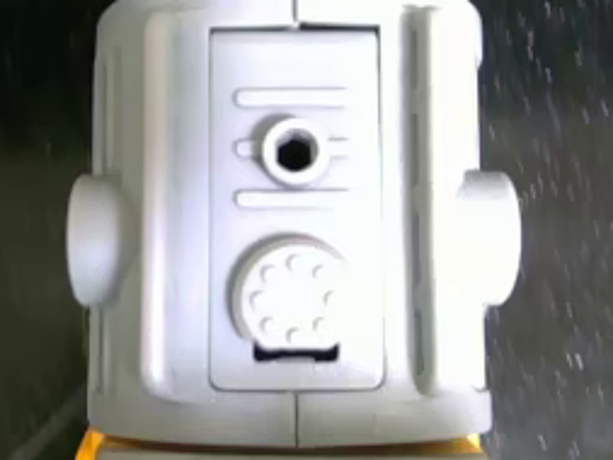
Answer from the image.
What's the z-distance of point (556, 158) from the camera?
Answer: 17.1 centimetres
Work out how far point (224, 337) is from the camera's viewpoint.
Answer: 7.6 centimetres
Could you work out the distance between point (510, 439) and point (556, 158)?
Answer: 5.9 centimetres
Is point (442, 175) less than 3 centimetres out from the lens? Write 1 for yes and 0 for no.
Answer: 0
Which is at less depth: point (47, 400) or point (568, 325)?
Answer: point (47, 400)
